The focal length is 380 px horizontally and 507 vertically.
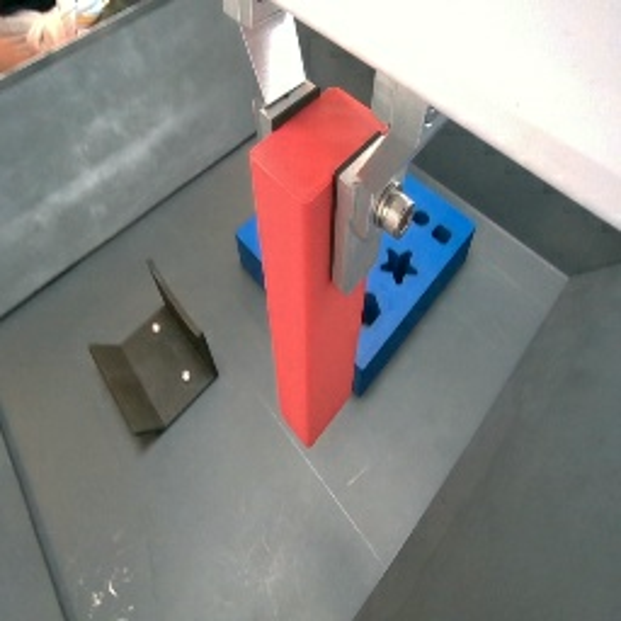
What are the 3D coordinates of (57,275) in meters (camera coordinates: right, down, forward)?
(-0.370, -0.040, 0.563)

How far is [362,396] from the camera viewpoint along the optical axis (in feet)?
1.48

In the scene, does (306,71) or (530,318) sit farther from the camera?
(306,71)

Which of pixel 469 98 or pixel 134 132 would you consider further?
pixel 134 132

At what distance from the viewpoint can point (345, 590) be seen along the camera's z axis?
0.36m

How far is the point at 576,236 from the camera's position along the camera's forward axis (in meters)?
0.49

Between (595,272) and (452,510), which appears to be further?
(595,272)

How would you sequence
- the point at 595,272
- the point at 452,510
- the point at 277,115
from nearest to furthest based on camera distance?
the point at 277,115, the point at 452,510, the point at 595,272

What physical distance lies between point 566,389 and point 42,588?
53.7 cm

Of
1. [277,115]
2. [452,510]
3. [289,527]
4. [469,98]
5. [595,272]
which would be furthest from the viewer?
[595,272]

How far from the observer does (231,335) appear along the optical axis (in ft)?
1.65

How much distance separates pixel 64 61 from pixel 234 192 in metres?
0.29

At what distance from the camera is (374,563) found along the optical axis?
37.0cm

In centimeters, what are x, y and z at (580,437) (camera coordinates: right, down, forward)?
(24.2, 8.3, 32.7)

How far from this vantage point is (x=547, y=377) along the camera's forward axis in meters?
0.41

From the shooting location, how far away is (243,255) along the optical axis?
0.53m

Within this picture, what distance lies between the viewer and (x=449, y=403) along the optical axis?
1.444 feet

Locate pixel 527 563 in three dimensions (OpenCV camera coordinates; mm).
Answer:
(167, 142, 280)

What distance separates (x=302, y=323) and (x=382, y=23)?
9.0 centimetres

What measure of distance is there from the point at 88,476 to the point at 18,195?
0.34 m

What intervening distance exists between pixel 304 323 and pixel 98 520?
0.38 metres

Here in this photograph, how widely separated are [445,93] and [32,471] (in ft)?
1.73

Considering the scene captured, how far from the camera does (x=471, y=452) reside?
399 millimetres
